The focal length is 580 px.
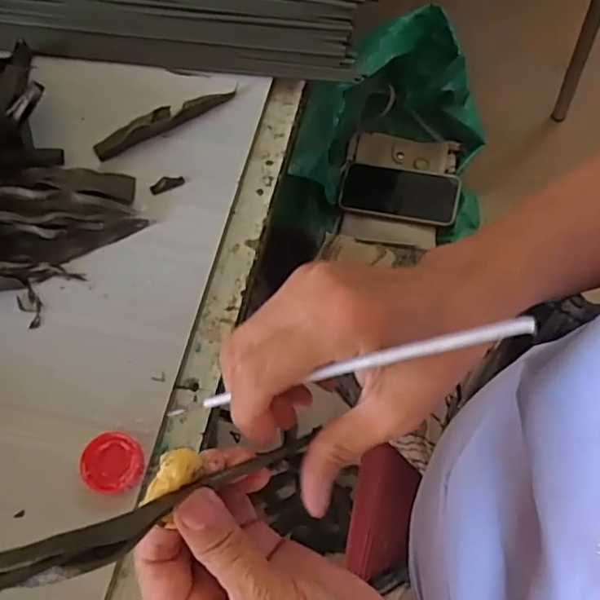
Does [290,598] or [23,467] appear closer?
[290,598]

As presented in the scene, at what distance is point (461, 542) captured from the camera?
35.7 cm

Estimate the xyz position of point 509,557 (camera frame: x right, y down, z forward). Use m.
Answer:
(0.105, 0.129, 0.292)

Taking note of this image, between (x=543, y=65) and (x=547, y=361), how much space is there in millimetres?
1685

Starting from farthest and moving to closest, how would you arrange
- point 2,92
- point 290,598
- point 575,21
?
point 575,21, point 2,92, point 290,598

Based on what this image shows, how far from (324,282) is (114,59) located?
0.311 metres

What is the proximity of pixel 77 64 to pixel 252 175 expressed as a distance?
6.35 inches

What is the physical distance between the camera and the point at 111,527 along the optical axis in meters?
0.212

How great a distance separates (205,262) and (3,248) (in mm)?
133

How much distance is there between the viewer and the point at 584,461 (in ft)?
0.849

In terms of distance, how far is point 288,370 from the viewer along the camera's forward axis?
0.227m

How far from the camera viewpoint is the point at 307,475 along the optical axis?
0.247 meters

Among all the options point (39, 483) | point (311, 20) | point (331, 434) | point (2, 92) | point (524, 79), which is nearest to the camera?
point (331, 434)

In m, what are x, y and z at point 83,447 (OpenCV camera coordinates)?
(-0.124, 0.085, 0.333)

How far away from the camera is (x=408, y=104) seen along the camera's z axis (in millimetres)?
875

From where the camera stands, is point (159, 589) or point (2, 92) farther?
point (2, 92)

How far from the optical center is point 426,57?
808 millimetres

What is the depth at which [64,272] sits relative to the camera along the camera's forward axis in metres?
0.376

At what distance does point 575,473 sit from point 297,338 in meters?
0.144

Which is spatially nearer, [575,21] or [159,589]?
[159,589]

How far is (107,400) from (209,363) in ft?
0.210

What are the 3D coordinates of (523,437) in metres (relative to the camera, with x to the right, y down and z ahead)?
(0.120, 0.073, 0.311)

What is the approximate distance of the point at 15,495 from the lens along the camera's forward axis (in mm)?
323
